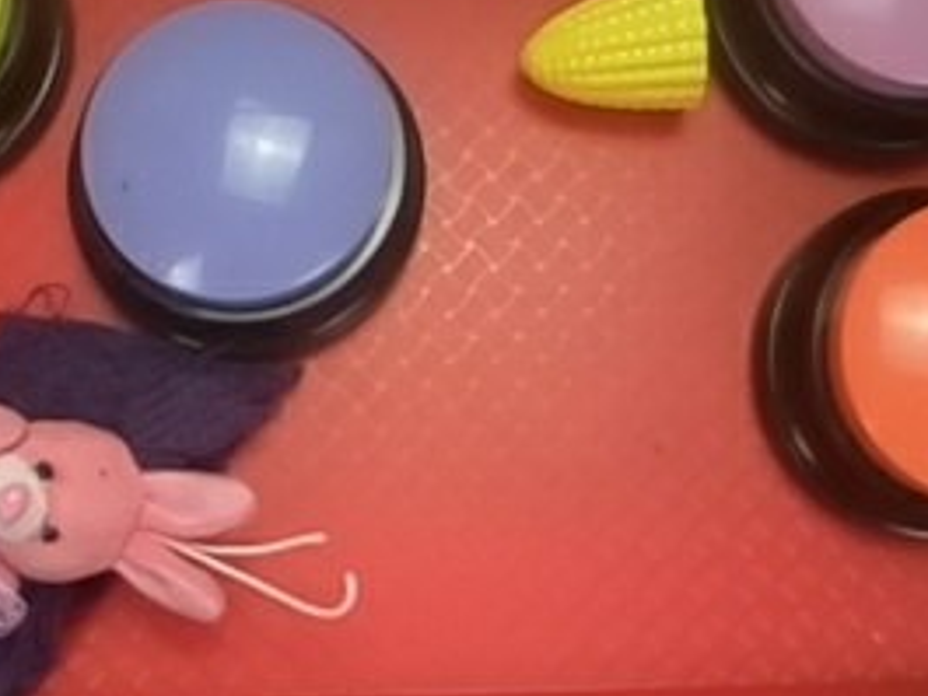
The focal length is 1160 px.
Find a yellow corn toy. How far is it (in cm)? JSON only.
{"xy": [621, 40], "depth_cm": 27.5}
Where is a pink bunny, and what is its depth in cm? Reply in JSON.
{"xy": [29, 494], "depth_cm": 25.8}
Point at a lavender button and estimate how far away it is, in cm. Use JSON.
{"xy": [239, 152], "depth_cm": 25.9}
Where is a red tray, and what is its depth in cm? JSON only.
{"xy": [432, 680], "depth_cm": 28.8}
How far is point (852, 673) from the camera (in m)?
0.290
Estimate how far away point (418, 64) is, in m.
0.294
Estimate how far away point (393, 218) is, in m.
0.272
